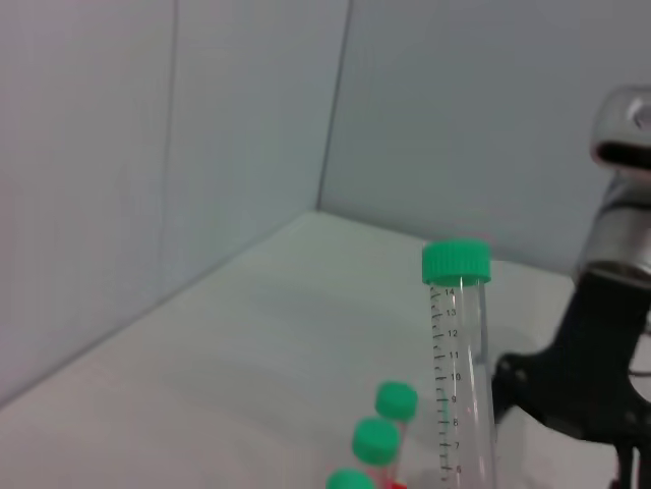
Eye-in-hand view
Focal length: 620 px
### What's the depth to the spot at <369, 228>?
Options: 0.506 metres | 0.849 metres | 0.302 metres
0.849 metres

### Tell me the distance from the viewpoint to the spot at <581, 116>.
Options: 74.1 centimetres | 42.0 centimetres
74.1 centimetres

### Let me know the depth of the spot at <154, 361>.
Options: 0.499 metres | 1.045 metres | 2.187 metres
0.499 metres

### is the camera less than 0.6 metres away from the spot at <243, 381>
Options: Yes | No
Yes

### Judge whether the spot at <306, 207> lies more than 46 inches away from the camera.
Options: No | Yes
No

